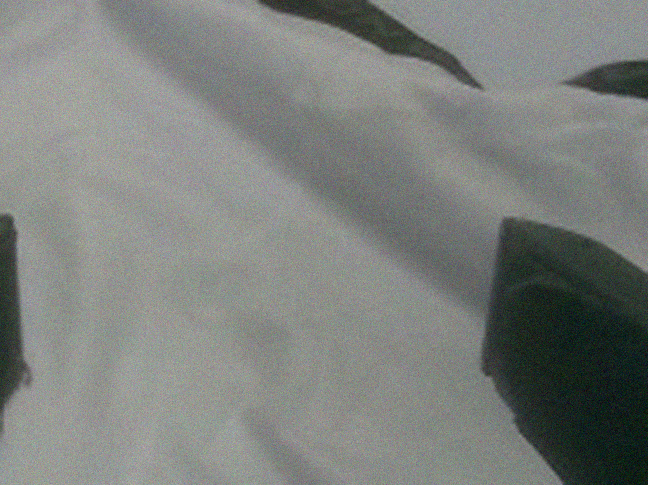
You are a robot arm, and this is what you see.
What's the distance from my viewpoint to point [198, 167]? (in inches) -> 10.0 inches
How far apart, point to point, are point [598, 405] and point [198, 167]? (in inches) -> 7.4 inches
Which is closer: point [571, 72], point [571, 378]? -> Point [571, 378]
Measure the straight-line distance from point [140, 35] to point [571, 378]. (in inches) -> 9.5 inches
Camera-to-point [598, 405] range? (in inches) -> 3.3 inches
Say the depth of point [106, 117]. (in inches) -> 10.4 inches
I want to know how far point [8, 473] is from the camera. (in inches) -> 7.8 inches
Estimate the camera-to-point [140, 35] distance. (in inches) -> 11.2 inches
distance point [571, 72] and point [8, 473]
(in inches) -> 9.0 inches
